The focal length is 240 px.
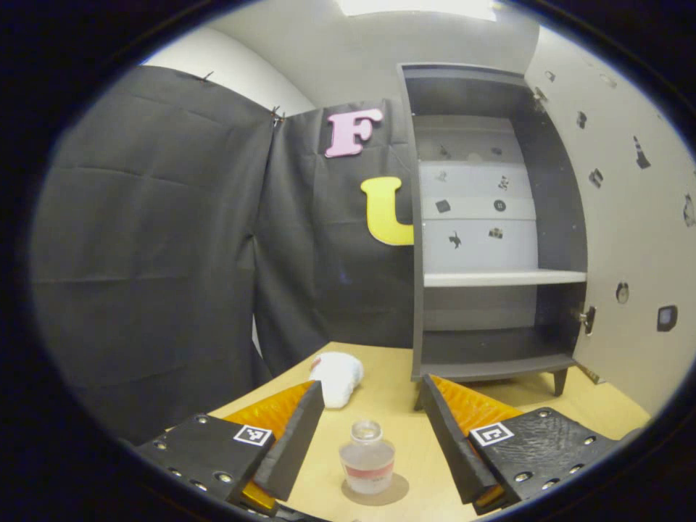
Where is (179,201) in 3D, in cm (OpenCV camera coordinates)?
(-67.2, -26.2, 70.8)

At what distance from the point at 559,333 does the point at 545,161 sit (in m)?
0.53

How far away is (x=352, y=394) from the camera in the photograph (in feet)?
1.69

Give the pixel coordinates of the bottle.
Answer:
(367, 466)

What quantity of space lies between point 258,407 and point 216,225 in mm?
964

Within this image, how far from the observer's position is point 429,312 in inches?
24.57

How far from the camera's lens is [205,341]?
2.456 feet

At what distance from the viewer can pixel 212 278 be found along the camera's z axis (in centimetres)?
83.6

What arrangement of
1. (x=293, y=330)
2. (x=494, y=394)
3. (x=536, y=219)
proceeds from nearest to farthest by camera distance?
1. (x=494, y=394)
2. (x=536, y=219)
3. (x=293, y=330)

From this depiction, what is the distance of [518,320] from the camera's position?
1.752ft

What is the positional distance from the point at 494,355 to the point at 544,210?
47.7 cm

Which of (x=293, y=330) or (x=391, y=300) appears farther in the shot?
(x=293, y=330)

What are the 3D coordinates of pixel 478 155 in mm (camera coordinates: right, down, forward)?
(426, -408, 610)

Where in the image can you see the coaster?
(391, 493)

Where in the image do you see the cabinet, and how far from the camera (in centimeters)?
(500, 239), 57.5 centimeters

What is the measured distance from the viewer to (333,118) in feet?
3.39

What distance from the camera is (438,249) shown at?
2.102ft

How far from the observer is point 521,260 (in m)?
0.55

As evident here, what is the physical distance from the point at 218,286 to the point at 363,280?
1.987 ft

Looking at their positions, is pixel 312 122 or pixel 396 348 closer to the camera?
pixel 396 348
